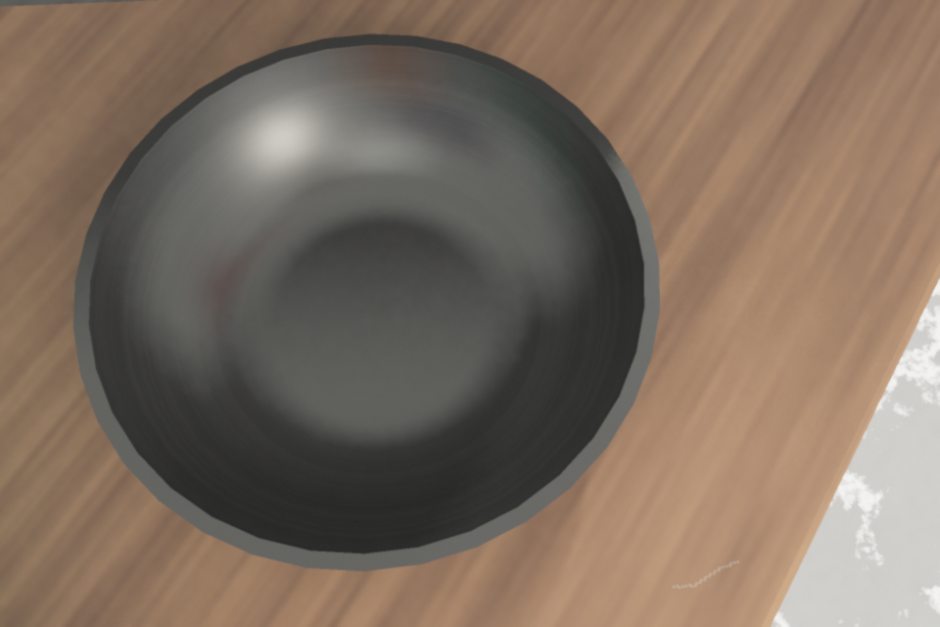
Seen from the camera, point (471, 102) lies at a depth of 21.3 centimetres.
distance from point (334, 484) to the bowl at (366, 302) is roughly 4.3 centimetres
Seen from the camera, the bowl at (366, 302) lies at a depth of 21.3 centimetres.
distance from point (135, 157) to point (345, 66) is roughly 4.9 centimetres
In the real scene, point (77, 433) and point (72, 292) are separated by 3.4 centimetres, point to point.
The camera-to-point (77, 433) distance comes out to 20.6 centimetres.
